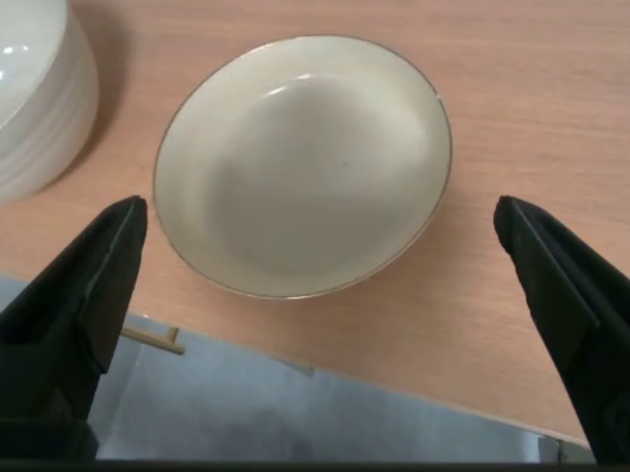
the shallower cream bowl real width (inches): 6.0
